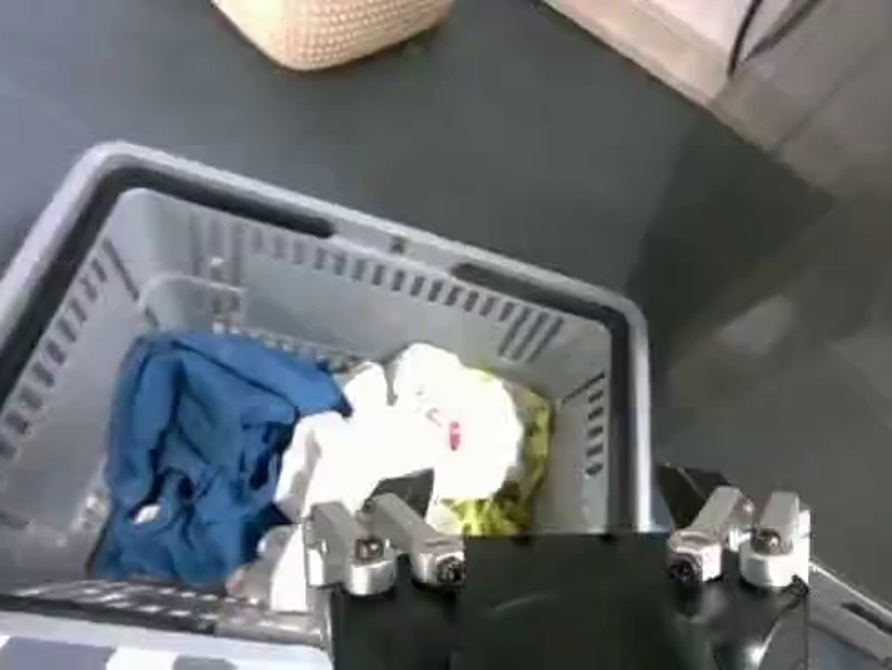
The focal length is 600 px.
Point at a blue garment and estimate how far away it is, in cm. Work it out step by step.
Position in the image: (206, 437)
Edges: (207, 583), (235, 335)
Size in the image = sqrt((235 - 207)**2 + (583 - 335)**2) = 250 px
Physical size ~ 20.3 cm
Distance = focal length * physical size / size in the image = 600 * 20.3 / 250 = 48.7 cm
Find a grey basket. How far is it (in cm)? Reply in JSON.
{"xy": [308, 274], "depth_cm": 51.0}
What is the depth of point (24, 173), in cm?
63.8
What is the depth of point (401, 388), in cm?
56.4
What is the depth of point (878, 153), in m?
0.38
